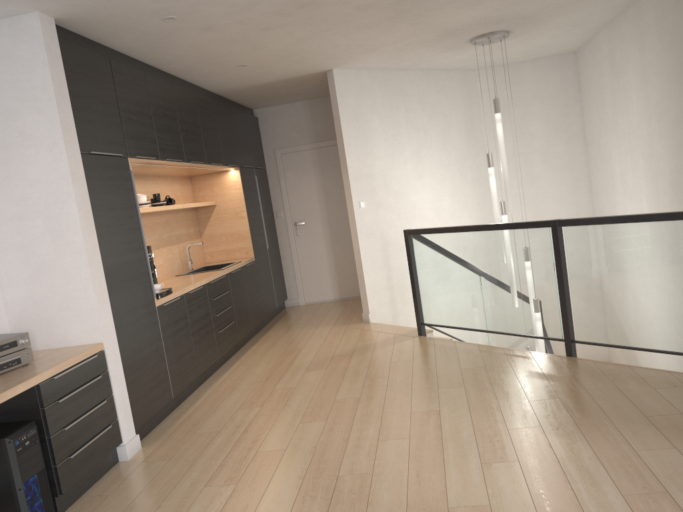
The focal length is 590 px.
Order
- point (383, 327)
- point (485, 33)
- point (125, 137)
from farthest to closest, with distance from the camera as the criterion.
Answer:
point (383, 327)
point (485, 33)
point (125, 137)

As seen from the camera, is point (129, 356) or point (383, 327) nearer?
point (129, 356)

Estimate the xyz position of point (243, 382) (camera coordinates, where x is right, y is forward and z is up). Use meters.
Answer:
(-0.82, 4.91, -1.05)

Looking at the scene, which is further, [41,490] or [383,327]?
[383,327]

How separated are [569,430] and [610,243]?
1400 millimetres

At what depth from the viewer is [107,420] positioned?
351 cm

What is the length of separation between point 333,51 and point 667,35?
9.03 feet

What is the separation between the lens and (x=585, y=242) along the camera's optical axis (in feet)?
13.3

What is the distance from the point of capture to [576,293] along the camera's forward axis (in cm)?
418

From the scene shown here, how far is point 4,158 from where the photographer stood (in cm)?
351

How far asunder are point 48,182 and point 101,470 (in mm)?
1719

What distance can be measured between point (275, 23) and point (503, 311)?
9.20ft

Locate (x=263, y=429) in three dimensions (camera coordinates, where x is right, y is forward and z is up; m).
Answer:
(-0.50, 3.81, -1.11)

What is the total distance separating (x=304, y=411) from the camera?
4004mm

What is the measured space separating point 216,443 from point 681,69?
4.37m

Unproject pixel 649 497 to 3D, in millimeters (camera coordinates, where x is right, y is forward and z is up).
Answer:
(1256, 2414, -987)

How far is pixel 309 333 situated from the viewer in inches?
250

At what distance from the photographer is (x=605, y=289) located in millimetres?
4001

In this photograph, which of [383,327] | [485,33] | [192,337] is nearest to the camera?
[192,337]

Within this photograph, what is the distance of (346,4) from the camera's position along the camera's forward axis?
410 cm

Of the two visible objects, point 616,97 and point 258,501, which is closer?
point 258,501

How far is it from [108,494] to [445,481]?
71.6 inches

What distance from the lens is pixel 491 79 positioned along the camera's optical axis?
24.4 ft
